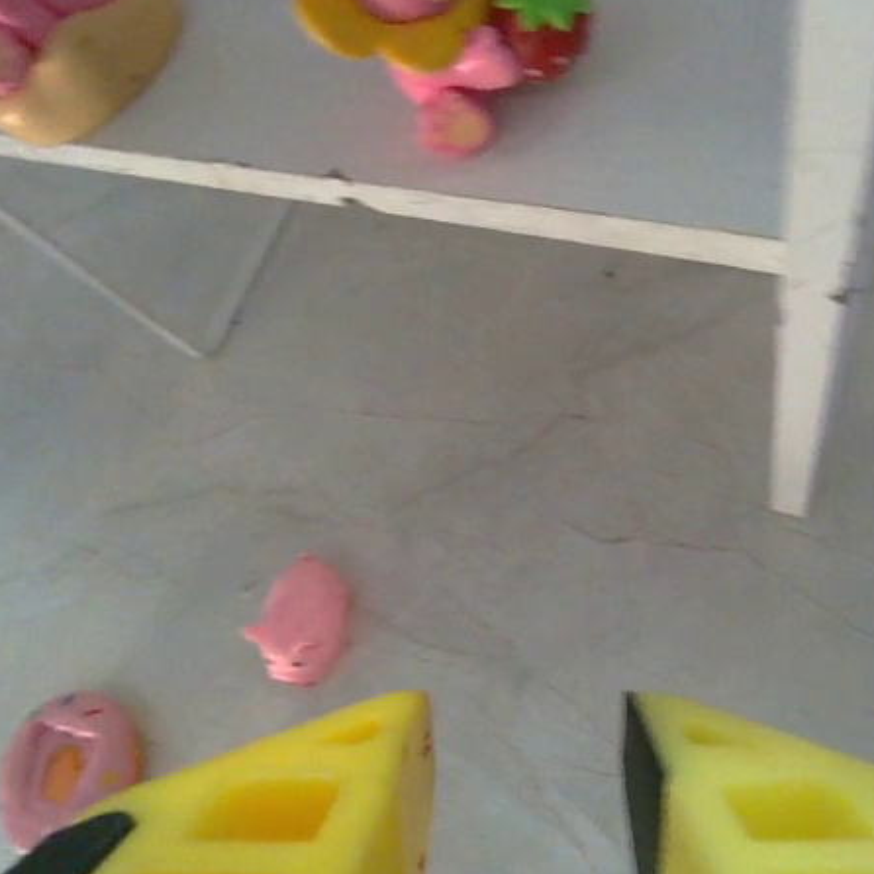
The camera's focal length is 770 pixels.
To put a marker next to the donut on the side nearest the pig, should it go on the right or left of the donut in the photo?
Right.
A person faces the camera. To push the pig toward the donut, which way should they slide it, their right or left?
Right.
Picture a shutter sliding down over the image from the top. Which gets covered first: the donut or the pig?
The pig.
